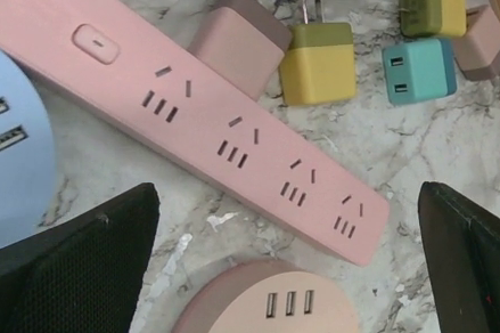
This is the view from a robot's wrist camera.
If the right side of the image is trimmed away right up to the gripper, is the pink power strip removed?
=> no
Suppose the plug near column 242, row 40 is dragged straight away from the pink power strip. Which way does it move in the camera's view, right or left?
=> right
